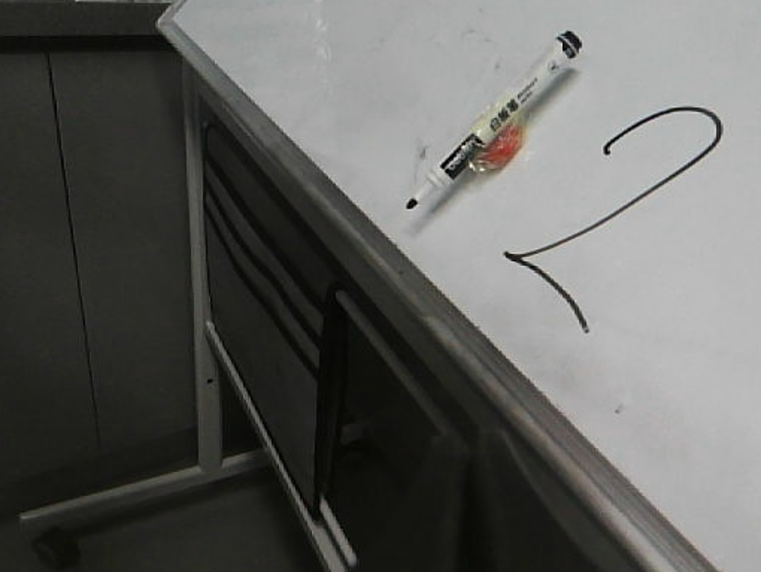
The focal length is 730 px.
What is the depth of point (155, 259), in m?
1.085
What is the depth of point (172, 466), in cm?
131.7
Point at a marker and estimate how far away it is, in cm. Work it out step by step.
Position in the image: (564, 50)
Edge pixels: (407, 207), (577, 37)
Size in the image = √((577 − 407)² + (207 − 37)²) = 240 px
Real size ≈ 13.8 cm
Depth = focal length × real size ÷ size in the image = 730 × 13.8 ÷ 240 = 42.0 cm
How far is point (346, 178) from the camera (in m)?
0.523
